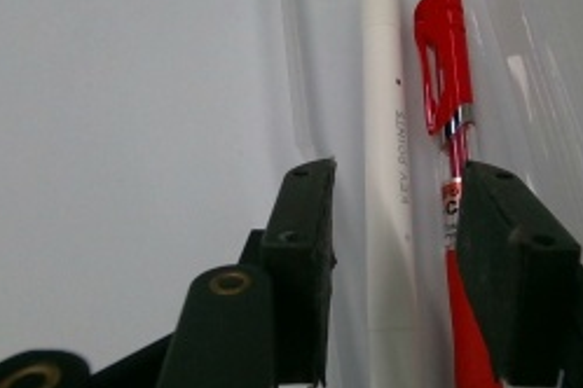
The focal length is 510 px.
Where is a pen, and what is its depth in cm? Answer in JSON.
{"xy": [392, 344], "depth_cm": 12.6}
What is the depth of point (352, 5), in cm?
17.7
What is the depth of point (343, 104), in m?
0.163
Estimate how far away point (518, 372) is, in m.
0.074
